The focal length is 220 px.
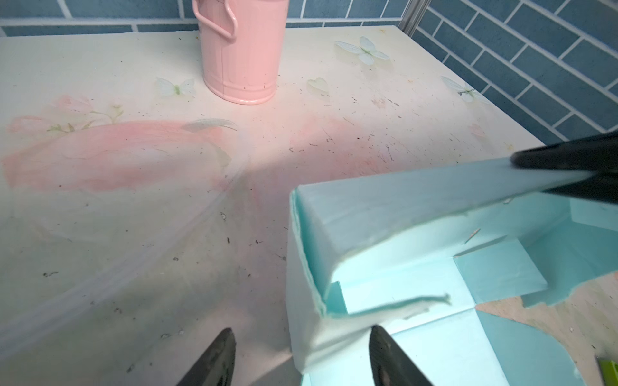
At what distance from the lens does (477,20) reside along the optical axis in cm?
51.0

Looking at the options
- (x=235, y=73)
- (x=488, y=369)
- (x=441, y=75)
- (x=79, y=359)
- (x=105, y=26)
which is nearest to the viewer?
(x=79, y=359)

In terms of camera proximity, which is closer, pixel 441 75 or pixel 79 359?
pixel 79 359

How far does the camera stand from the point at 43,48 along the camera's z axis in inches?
9.34

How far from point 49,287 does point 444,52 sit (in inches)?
32.64

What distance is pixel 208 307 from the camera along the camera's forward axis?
0.155m

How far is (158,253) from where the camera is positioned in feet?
0.539

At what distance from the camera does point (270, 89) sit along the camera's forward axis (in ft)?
0.907

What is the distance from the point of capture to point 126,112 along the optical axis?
8.75 inches

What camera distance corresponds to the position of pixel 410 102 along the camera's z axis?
1.269 ft

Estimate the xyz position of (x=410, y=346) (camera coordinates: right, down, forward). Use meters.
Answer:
(0.088, 0.101, 0.172)

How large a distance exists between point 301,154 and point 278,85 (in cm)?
12.4

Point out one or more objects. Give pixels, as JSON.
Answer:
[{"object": "box", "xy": [385, 234]}]

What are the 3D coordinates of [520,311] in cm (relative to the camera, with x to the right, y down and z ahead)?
(22.5, 9.5, 22.1)

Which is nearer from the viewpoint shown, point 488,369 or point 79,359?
point 79,359

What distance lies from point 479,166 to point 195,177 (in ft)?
0.683

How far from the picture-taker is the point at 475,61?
1.766ft

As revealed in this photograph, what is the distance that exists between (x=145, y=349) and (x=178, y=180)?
0.409ft
